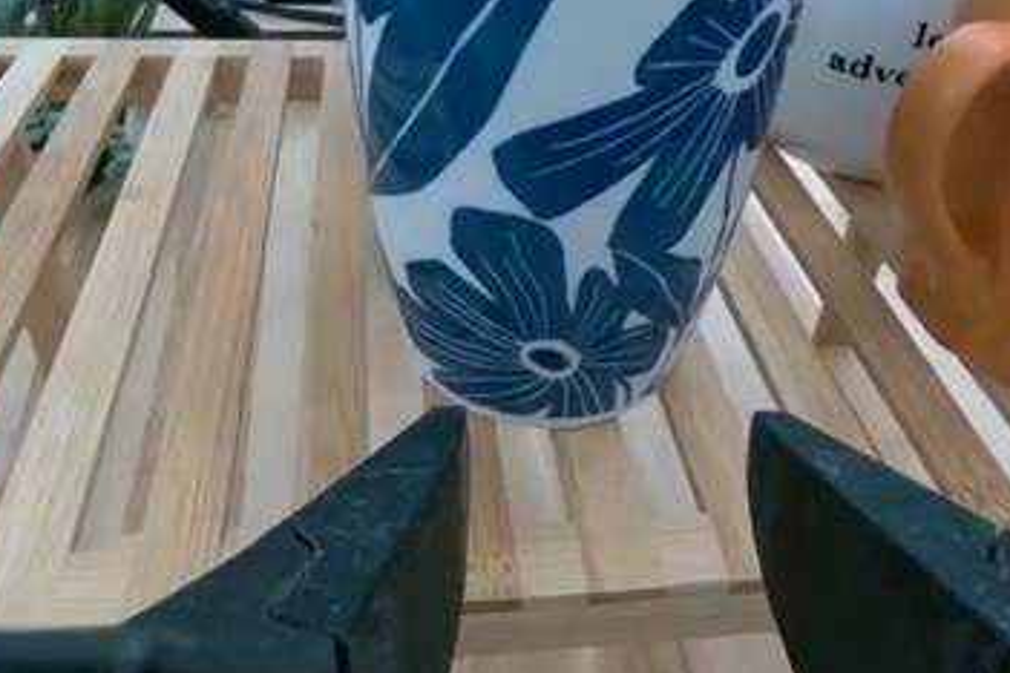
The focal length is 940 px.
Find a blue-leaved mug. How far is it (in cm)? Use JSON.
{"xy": [556, 110], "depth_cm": 14.3}
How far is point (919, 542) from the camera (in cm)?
7.1
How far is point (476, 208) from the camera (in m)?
0.158
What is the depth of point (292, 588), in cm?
6.5
